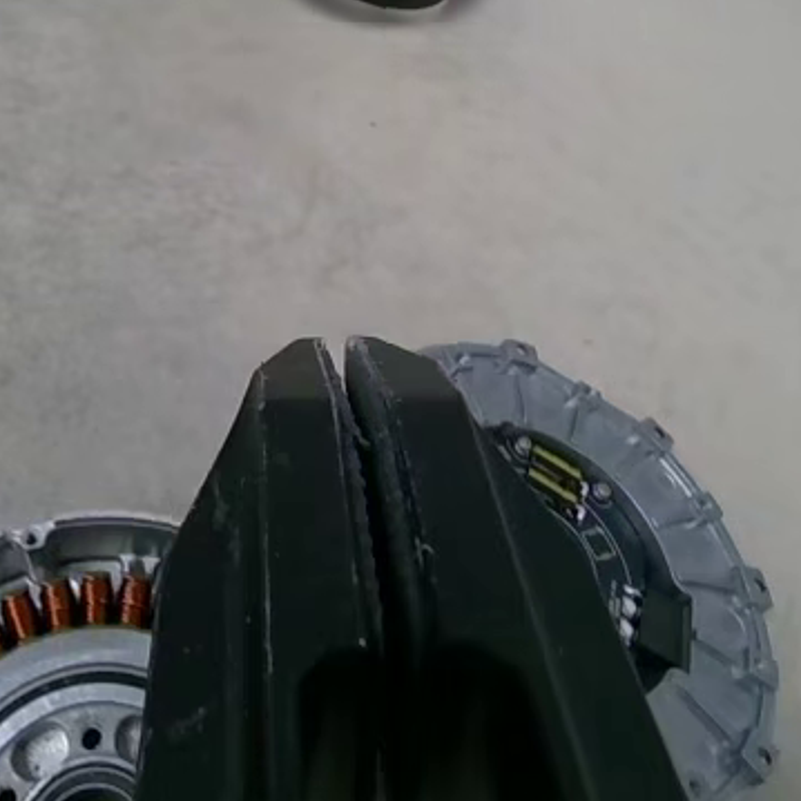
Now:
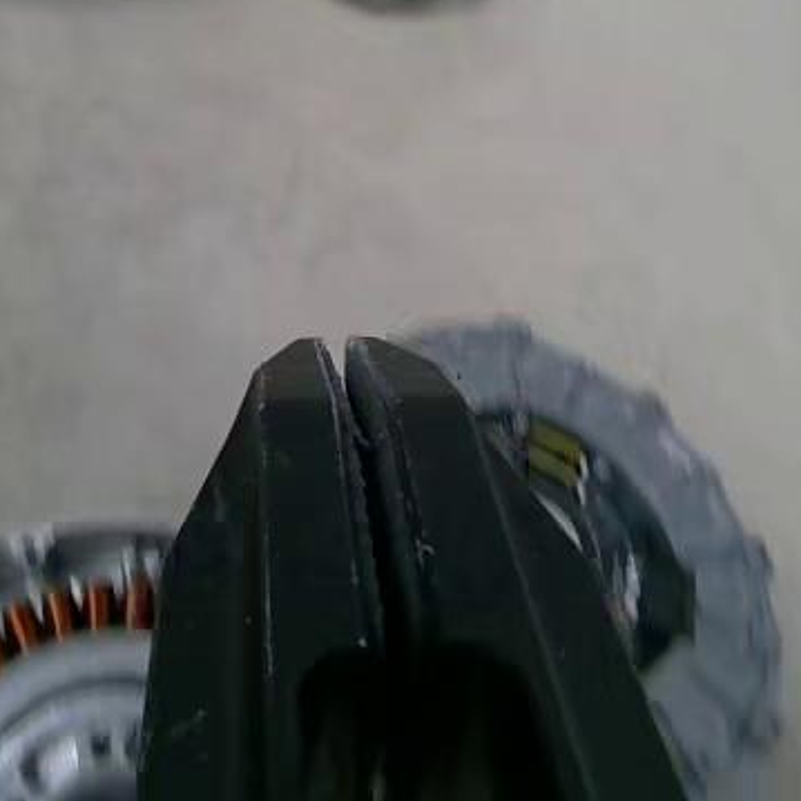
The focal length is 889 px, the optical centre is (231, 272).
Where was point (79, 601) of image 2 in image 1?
[77, 595]
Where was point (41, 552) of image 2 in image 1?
[41, 544]
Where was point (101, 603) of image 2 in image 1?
[99, 598]
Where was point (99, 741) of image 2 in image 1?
[90, 735]
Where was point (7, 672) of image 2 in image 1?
[4, 662]
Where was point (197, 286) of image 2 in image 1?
[208, 294]
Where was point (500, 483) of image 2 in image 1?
on the gripper
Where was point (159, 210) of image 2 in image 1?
[174, 218]
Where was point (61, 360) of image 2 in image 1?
[70, 359]
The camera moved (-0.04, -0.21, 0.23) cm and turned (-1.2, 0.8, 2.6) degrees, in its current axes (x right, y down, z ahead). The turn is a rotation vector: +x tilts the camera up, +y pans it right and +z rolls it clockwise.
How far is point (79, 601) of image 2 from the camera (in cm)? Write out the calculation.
Match in image 1: (77, 595)
Lens distortion: small
With the camera's turn undone = (77, 595) rotated by (1.2, -0.8, -2.6) degrees = (80, 582)
Disparity in y = 582 - 601 = -19 px
Pixels from centre = 582 - 272 = 310 px
Depth = (focal length * move down - pixels from centre * move ahead) / disparity = (889 * (-0.21) - 310 * 0.23) / (-19) = (-186.69 - 71.3) / (-19) = -257.99 / (-19) = 13.6 cm
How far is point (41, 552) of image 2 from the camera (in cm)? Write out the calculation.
Match in image 1: (41, 544)
Lens distortion: small
With the camera's turn undone = (41, 544) rotated by (1.2, -0.8, -2.6) degrees = (41, 533)
Disparity in y = 533 - 552 = -19 px
Pixels from centre = 533 - 272 = 261 px
Depth = (focal length * move down - pixels from centre * move ahead) / disparity = (889 * (-0.21) - 261 * 0.23) / (-19) = (-186.69 - 60.03) / (-19) = -246.72 / (-19) = 13.0 cm
